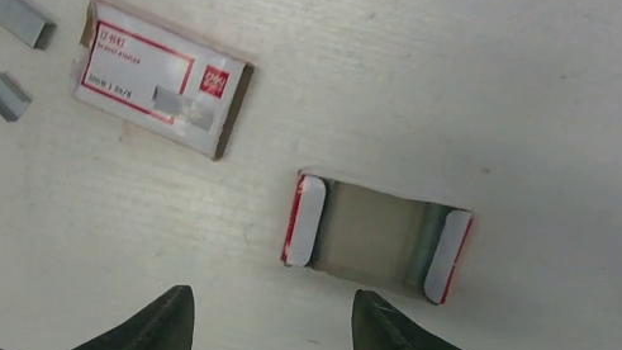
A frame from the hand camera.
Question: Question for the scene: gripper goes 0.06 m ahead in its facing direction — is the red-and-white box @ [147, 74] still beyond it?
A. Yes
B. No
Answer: A

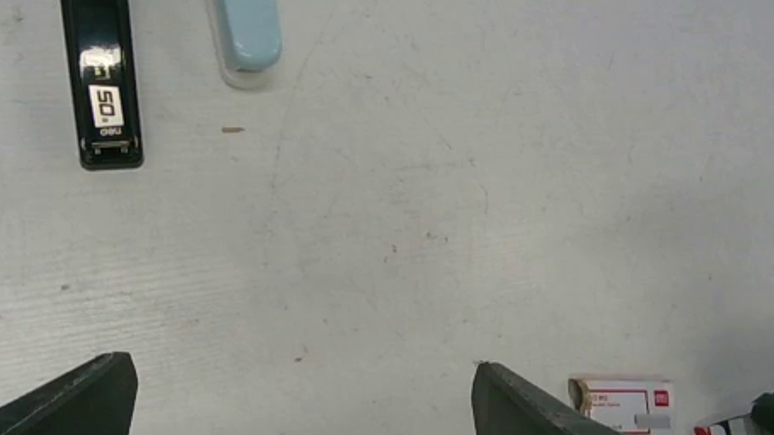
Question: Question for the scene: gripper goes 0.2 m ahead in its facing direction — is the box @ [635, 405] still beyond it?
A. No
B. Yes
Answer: A

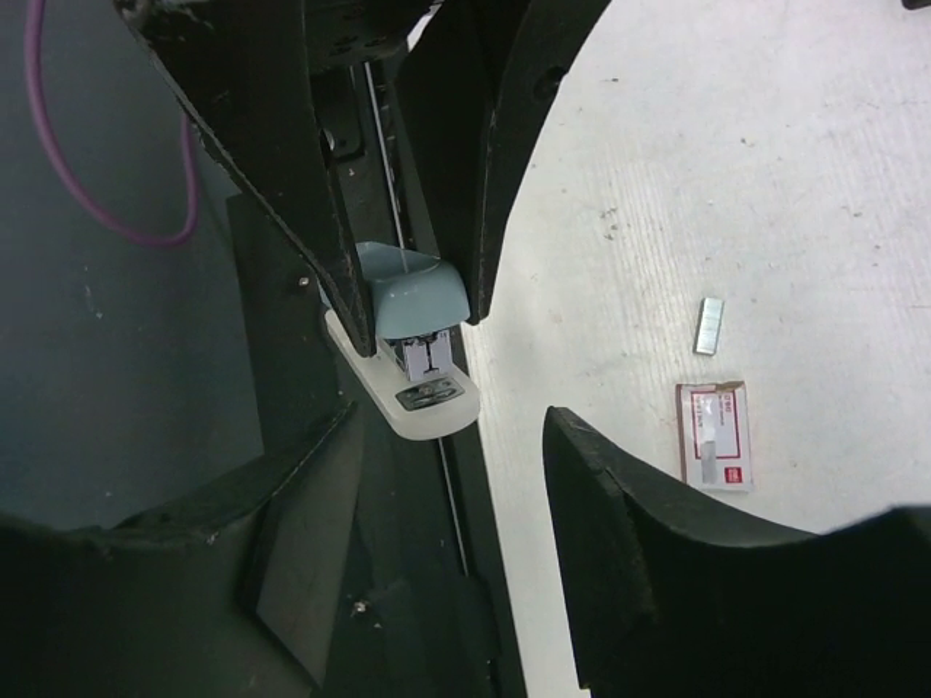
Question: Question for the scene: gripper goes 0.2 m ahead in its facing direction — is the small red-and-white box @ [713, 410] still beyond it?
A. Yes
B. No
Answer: B

